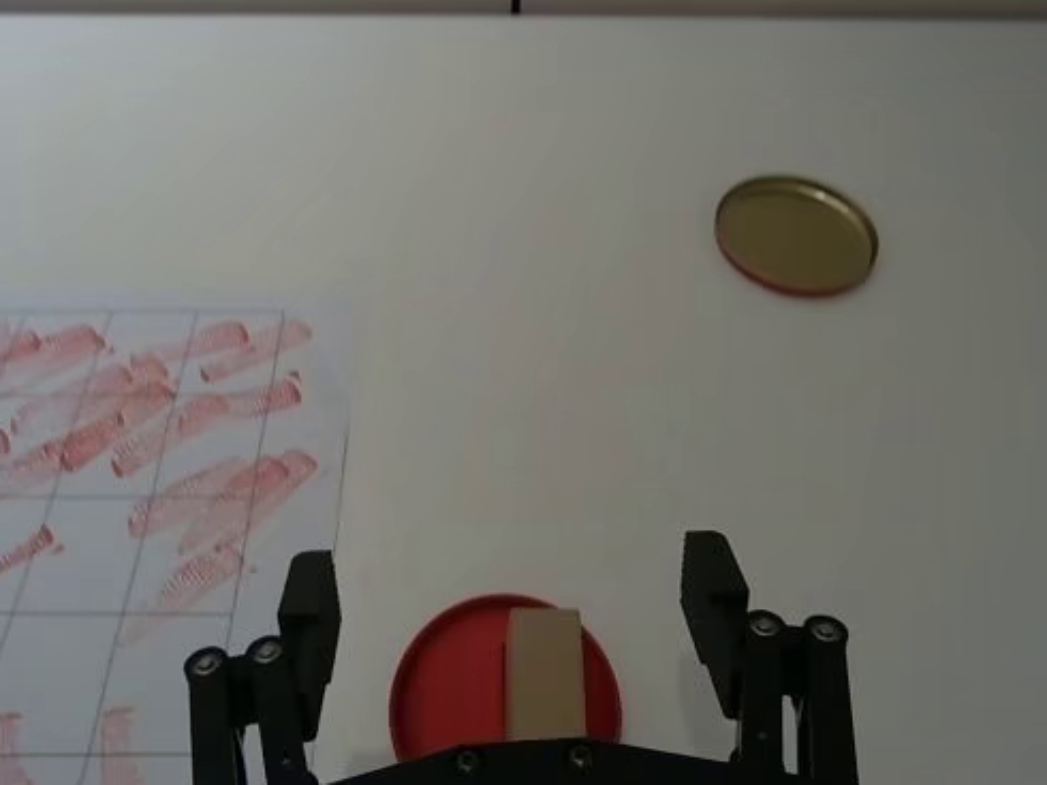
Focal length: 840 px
Input: How much is the distance from the stamp at [541, 672] to the gold-brown round disc at [798, 236]?
Output: 21.1 centimetres
Input: Who's farther from the camera here, the stamp or the gold-brown round disc?
Output: the gold-brown round disc
Input: Width across the gold-brown round disc, please.
Output: 6.5 centimetres
